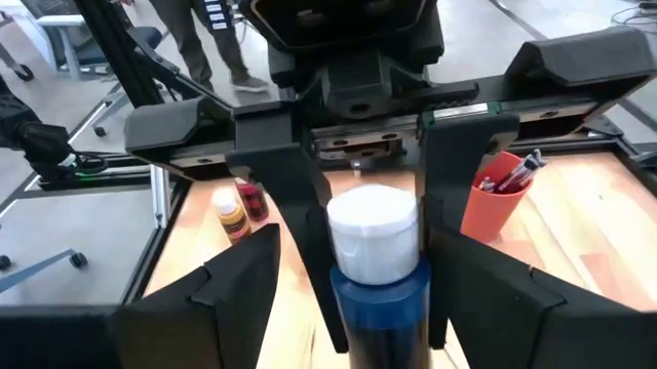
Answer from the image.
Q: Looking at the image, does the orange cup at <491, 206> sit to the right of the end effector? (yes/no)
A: Yes.
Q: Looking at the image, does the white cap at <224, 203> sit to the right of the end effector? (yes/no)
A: No.
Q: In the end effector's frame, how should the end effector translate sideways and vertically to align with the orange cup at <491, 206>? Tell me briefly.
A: Go 17.8 cm to the right and 10.5 cm down.
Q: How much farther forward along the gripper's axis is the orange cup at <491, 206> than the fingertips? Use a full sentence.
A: Depth-wise, along the approach, the orange cup at <491, 206> lies in front of the fingers by 25.2 cm.
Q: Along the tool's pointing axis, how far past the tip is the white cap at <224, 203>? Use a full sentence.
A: The axial distance from the jaws to the white cap at <224, 203> is 28.7 cm.
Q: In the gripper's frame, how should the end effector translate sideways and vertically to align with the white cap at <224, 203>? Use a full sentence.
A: The gripper should go 14.1 cm to the left and 11.7 cm down.
